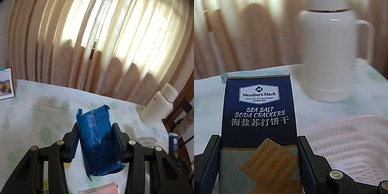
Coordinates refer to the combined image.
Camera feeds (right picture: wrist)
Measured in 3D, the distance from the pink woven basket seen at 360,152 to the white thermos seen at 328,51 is 18.5 cm.
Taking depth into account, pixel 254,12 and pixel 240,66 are 28.2 cm apart.
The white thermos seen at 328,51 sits 32.7 cm from the camera.
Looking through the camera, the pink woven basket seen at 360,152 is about 24.4 cm away.
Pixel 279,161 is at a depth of 10.4 cm.
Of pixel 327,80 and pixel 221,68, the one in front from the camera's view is pixel 327,80.
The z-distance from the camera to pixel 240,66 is 85.7 cm.
